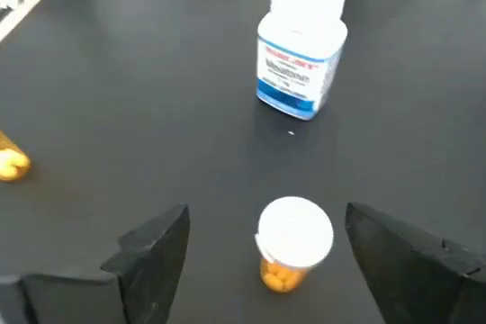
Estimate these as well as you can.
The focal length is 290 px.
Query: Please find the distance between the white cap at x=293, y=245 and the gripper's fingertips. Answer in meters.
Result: 0.015 m.
